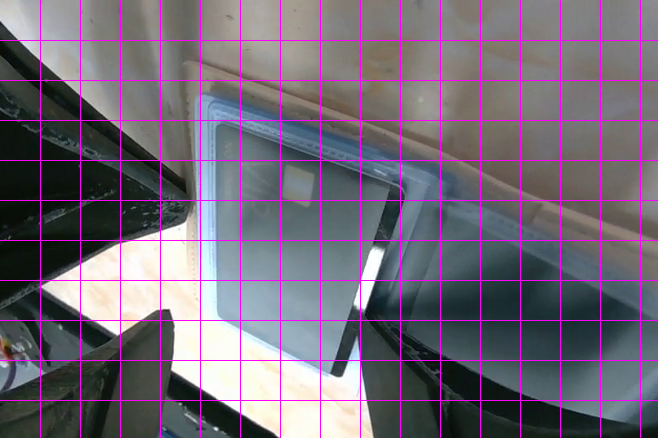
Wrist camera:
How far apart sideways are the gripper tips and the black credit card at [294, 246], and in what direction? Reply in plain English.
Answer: Taken left-right from the claw, the black credit card at [294, 246] is located 0.9 cm to the right.
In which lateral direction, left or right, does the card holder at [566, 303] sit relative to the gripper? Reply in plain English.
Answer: Measured against the claw, the card holder at [566, 303] lies right.
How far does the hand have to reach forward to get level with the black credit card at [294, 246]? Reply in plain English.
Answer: The gripper's remaining advance to be level with the black credit card at [294, 246] is 1.7 cm.
